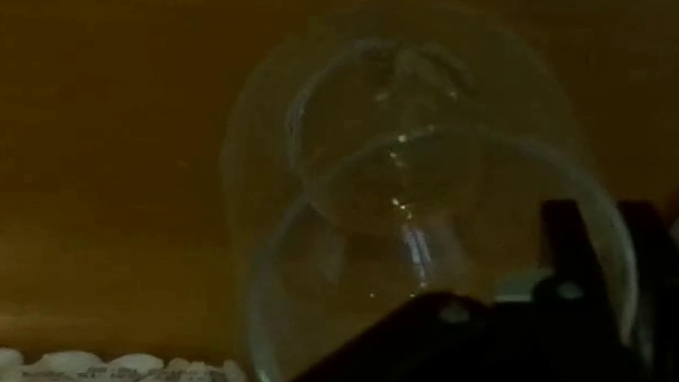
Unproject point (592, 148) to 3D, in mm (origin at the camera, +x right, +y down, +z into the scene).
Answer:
(81, -13, 253)

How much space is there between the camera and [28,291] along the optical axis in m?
0.26

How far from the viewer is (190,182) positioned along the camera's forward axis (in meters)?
0.25

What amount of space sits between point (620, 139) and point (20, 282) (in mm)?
187

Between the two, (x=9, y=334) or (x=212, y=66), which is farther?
(x=9, y=334)

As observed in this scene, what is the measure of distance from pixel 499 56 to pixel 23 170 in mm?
138

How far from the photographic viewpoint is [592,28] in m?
0.24

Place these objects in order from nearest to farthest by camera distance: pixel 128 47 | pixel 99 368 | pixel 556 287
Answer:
1. pixel 556 287
2. pixel 128 47
3. pixel 99 368

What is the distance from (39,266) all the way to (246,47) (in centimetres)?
8.9

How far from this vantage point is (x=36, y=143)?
9.40 inches

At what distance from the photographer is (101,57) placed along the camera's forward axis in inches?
9.06

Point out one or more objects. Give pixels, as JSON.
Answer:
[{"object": "clear glass cup", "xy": [405, 192]}]

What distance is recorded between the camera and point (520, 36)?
0.24 metres

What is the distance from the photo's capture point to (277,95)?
0.774 feet

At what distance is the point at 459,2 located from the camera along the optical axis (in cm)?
23.1

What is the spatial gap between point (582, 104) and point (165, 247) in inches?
5.29

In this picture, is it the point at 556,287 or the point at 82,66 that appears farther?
the point at 82,66

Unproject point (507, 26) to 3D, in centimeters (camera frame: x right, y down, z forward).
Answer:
(4.9, -4.9, 23.5)
